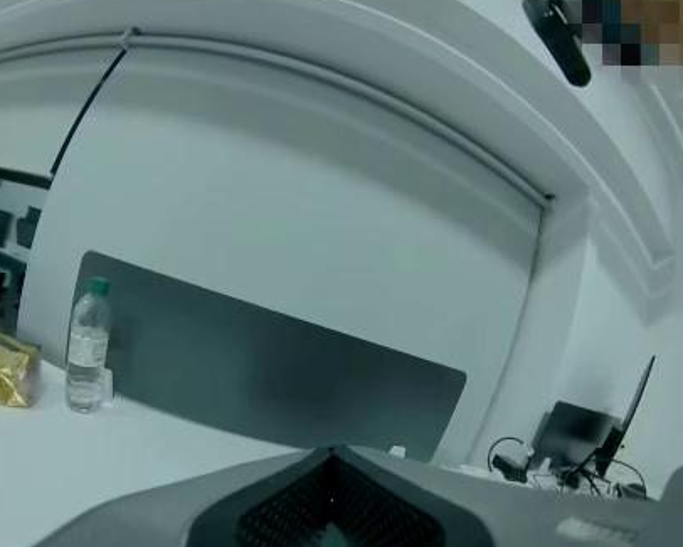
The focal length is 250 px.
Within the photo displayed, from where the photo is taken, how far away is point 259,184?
71.3 centimetres

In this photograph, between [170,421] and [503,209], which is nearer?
[170,421]

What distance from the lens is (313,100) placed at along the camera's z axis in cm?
77.6

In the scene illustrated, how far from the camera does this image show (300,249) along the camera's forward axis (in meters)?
0.721

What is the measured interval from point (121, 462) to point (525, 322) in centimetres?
120.7

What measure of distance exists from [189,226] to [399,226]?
618 mm

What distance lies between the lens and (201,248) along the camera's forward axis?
2.174ft

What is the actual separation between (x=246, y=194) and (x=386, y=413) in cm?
67.0

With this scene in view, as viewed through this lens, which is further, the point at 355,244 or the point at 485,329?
the point at 485,329

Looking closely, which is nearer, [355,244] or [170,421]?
[170,421]

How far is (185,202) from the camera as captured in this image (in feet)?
2.177

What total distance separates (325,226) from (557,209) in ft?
3.199

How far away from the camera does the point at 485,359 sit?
2.716 feet

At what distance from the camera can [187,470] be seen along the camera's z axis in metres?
0.263

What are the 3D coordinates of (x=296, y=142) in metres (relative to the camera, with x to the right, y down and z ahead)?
(-0.132, -0.402, 0.749)

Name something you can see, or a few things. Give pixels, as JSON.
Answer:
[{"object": "monitor", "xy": [640, 399]}]

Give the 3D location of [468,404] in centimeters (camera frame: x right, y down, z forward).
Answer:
(48.0, 47.1, 80.0)

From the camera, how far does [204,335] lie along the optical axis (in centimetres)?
39.4
